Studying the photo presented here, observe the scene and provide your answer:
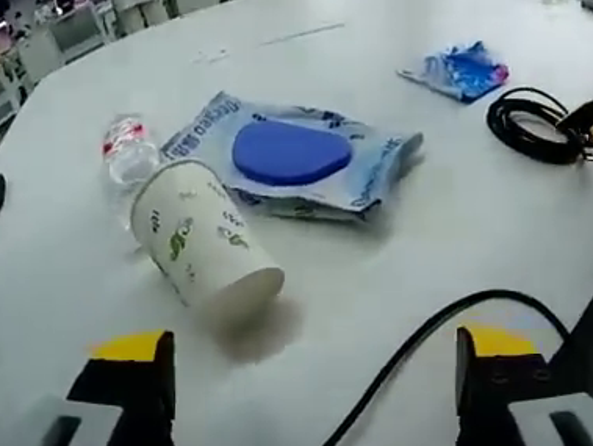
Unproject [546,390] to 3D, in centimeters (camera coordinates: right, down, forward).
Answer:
(6.5, 4.8, 6.1)

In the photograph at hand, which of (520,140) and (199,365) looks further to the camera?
(520,140)

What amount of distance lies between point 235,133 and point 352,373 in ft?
0.767

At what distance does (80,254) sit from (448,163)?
326mm

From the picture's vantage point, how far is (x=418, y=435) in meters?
0.132

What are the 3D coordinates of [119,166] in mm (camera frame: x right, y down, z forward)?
(-146, -43, 241)

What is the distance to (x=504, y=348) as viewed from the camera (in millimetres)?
87

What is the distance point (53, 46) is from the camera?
176.6 centimetres

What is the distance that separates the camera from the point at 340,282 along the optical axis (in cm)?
20.0

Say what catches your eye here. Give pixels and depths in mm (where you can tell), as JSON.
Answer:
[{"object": "thin black cable", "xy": [393, 362]}, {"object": "clear plastic bottle", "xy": [125, 149]}, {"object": "round white bench", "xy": [463, 191], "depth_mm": 231}, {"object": "small bright blue packet", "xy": [459, 68], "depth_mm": 348}, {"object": "coiled black cable", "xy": [531, 122]}, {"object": "round blue lid", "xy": [298, 154], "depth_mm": 270}]

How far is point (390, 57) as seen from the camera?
0.416 m

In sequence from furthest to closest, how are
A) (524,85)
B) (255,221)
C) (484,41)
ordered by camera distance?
1. (484,41)
2. (524,85)
3. (255,221)

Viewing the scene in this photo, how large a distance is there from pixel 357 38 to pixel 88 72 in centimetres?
64.3

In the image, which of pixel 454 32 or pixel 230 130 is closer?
pixel 230 130

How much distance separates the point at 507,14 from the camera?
1.921 ft

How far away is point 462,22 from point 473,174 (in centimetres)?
51.0

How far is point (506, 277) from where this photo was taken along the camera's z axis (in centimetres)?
17.8

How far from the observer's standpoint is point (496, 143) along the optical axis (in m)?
0.264
